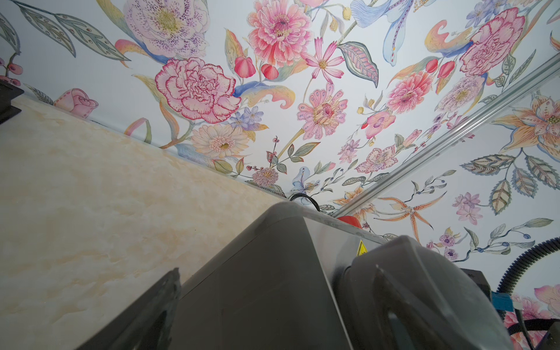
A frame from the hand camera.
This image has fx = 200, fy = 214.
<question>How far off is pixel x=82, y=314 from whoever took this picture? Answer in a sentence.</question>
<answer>The photo places pixel x=82, y=314 at a depth of 22.0 centimeters.</answer>
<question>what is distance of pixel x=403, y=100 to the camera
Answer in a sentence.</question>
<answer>The camera's distance to pixel x=403, y=100 comes out to 55.6 centimeters.</answer>
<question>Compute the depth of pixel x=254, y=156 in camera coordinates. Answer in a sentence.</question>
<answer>The depth at pixel x=254, y=156 is 55.8 centimeters.</answer>
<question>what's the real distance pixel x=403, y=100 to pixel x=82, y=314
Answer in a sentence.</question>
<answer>Measured in 3D, the distance from pixel x=403, y=100 to pixel x=82, y=314 is 75.0 centimeters.</answer>
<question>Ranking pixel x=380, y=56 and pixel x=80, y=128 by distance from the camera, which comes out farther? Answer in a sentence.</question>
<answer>Between pixel x=380, y=56 and pixel x=80, y=128, the object deeper in the scene is pixel x=380, y=56.</answer>
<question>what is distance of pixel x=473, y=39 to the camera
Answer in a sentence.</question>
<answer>Measured from the camera, pixel x=473, y=39 is 47.8 centimeters away.</answer>
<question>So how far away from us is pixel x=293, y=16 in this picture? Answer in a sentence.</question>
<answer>From the lens, pixel x=293, y=16 is about 35.0 centimeters away.</answer>
